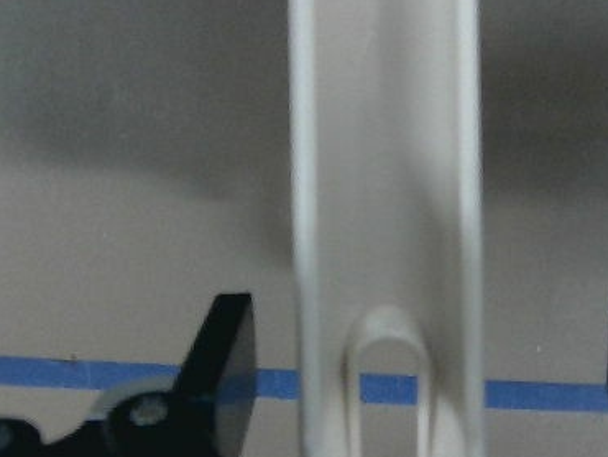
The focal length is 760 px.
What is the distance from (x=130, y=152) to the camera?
203mm

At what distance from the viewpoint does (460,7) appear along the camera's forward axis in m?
0.168

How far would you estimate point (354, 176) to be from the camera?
178 mm

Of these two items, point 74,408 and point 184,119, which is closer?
point 184,119

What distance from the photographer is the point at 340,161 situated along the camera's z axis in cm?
17.8

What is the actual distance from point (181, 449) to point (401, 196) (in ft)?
0.303

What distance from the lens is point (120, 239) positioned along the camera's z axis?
0.211 meters

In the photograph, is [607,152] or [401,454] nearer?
[607,152]

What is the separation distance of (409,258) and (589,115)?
0.207ft

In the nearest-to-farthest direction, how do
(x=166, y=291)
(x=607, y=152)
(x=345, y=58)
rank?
(x=345, y=58)
(x=607, y=152)
(x=166, y=291)

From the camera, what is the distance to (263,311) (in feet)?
0.708

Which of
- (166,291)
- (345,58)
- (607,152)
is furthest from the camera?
(166,291)

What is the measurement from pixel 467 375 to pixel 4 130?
0.434 ft

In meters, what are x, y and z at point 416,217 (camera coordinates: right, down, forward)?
(0.026, -0.002, 0.177)

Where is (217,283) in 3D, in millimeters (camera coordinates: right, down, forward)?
(-23, 15, 214)

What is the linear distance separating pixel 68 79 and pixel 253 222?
0.060 m

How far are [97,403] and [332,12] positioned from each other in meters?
0.102

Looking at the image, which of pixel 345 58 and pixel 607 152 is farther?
pixel 607 152

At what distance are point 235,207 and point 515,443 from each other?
10.7cm

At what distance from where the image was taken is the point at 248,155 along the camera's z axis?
0.661 feet

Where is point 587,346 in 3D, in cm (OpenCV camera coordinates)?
(8.1, 3.4, 21.4)

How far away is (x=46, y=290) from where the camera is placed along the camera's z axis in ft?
0.713

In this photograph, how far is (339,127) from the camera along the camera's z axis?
17.7 centimetres
